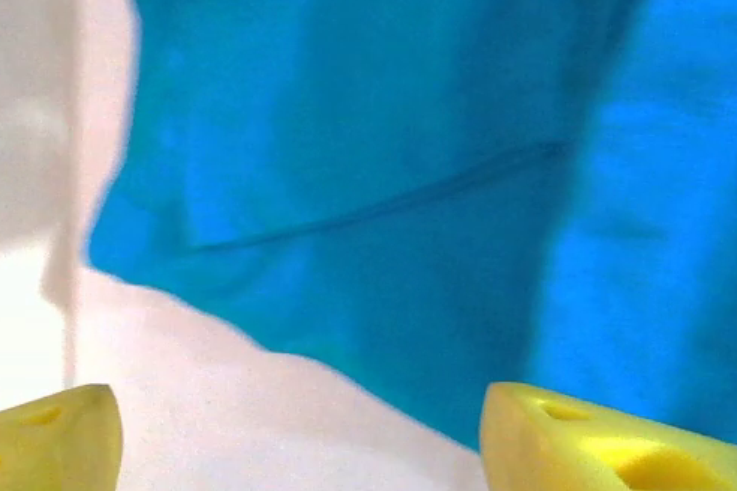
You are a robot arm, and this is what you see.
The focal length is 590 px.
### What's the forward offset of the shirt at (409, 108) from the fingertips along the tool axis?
about 9.7 cm

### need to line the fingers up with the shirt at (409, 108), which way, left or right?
right

